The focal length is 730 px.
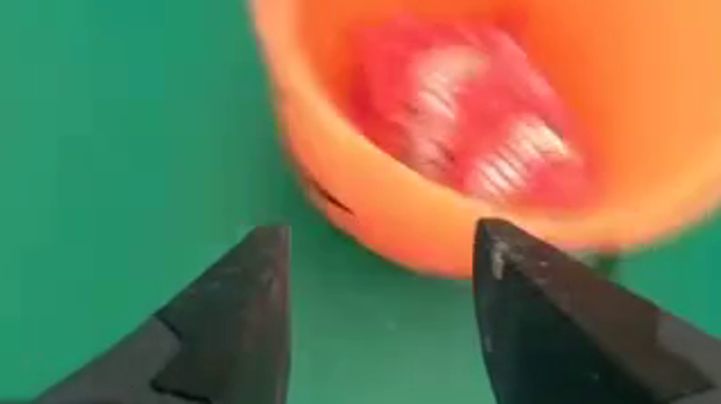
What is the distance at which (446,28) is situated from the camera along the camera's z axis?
35.4 cm

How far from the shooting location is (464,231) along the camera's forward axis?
22.9 centimetres

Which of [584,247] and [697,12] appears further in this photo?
[697,12]

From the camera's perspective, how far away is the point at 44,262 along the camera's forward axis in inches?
12.92

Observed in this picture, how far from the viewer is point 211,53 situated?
0.375 m

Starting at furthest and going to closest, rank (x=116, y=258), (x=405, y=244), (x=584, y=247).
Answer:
(x=116, y=258) → (x=405, y=244) → (x=584, y=247)

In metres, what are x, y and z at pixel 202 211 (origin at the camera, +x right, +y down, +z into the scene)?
(-0.076, 0.004, 0.347)

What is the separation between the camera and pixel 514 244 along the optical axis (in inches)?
3.84

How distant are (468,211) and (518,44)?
161 millimetres

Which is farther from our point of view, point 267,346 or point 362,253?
point 362,253

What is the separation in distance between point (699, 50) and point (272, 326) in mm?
249

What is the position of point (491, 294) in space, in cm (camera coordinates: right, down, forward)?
(1.7, 1.2, 9.9)

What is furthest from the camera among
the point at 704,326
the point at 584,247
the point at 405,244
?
the point at 704,326

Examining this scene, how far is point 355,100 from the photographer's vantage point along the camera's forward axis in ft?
1.112

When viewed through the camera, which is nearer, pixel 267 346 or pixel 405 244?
pixel 267 346

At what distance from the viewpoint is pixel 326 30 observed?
0.316 m

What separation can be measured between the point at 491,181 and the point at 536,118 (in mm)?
36

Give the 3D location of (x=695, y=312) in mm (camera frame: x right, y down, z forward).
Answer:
(160, 52, 369)

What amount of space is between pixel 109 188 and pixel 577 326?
0.997 ft

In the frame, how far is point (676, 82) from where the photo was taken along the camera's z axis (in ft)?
0.958

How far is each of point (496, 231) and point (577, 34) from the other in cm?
25.8

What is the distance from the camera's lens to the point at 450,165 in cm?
33.2

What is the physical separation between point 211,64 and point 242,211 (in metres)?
0.082
